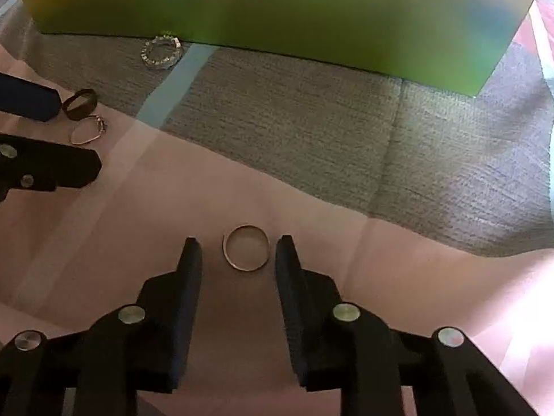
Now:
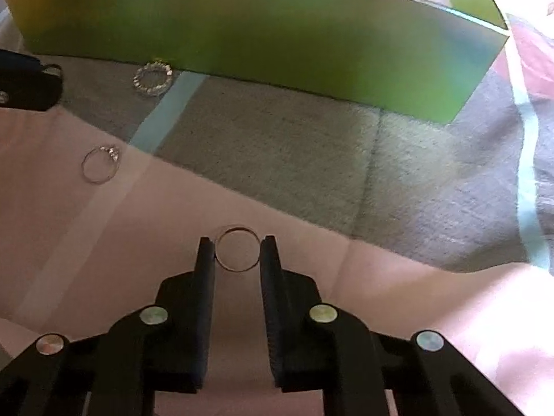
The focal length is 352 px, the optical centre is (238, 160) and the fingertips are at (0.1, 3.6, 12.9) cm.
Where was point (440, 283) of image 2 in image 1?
[467, 268]
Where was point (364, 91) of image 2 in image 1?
[384, 60]
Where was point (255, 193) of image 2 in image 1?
[266, 167]
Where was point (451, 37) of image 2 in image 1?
out of view
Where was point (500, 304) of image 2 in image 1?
[533, 294]
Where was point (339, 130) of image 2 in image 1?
[357, 101]
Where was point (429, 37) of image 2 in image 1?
out of view
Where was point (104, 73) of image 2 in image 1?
[111, 49]
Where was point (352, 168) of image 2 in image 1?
[372, 142]
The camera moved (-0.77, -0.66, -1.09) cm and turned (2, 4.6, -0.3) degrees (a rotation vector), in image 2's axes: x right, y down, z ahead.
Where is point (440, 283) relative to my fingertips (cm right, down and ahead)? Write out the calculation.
Same point in image 1: (467, 268)
Lens distortion: too large to triangulate
Depth ≈ 13.0 cm
Right of the camera ≈ 9.0 cm
Down from the camera ≈ 5.4 cm
From the fingertips = (right, down, depth) - fingertips = (9.0, 5.4, 13.0) - (0.1, 3.6, 12.9) = (8.9, 1.8, 0.1) cm
Between the fingers? no
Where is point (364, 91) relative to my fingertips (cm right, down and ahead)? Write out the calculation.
Same point in image 1: (384, 60)
Lens distortion: too large to triangulate
Depth ≈ 17.1 cm
Right of the camera ≈ 6.5 cm
Down from the camera ≈ -3.6 cm
From the fingertips = (right, down, depth) - fingertips = (6.5, -3.6, 17.1) - (0.1, 3.6, 12.9) = (6.4, -7.2, 4.2) cm
Between the fingers? no
